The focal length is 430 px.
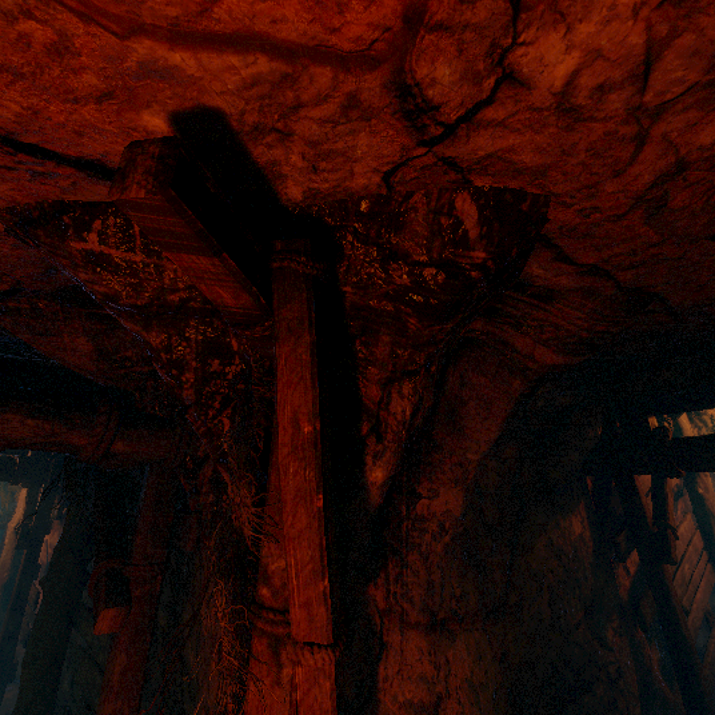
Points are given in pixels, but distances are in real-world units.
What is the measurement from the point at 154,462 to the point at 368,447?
1647mm

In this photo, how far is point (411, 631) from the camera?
275 cm

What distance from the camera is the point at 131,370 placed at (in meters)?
2.90

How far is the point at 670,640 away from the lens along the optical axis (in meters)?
4.64

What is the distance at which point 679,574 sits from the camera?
541 cm

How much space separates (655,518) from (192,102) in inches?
228

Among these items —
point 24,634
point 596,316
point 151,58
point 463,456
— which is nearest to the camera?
point 151,58

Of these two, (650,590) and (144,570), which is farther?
(650,590)

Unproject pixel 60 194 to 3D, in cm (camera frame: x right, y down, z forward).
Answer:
(-118, -66, 171)

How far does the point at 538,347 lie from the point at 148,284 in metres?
2.10

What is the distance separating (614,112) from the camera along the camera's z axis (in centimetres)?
127

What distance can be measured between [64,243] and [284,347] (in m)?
1.09

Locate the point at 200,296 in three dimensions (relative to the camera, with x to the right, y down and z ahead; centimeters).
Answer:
(-75, -30, 206)

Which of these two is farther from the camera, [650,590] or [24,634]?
[24,634]

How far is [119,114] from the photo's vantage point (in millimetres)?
1302

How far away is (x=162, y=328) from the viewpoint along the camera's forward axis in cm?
214

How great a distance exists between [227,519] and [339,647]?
74 cm

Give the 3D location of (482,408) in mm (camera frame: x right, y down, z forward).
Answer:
(829, 332, 2820)

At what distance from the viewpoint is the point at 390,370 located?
219 centimetres

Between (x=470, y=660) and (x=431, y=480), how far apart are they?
1242 millimetres

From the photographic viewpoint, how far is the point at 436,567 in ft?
9.54

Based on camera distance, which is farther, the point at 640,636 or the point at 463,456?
the point at 640,636

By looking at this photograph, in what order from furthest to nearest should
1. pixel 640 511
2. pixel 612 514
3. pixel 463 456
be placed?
pixel 612 514
pixel 640 511
pixel 463 456
